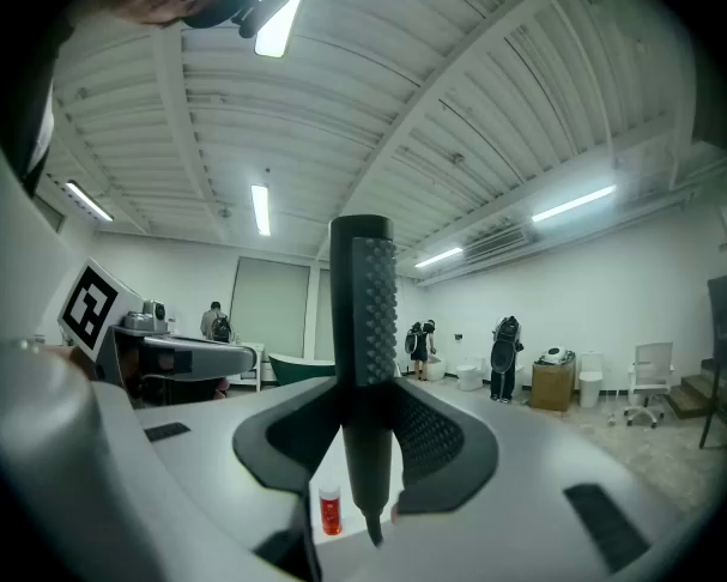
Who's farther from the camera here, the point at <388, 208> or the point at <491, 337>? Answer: The point at <491, 337>.
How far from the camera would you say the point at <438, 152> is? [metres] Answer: 1.50 metres.
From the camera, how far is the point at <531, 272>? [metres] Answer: 2.60 metres.
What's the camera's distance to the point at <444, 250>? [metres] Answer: 3.29 metres.
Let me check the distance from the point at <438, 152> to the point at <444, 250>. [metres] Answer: 2.08 metres.
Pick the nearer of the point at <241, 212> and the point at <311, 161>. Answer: The point at <311, 161>.
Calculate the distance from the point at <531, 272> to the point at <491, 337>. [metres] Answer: 1.51 metres.
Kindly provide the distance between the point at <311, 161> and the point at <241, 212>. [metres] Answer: 1.64 metres.
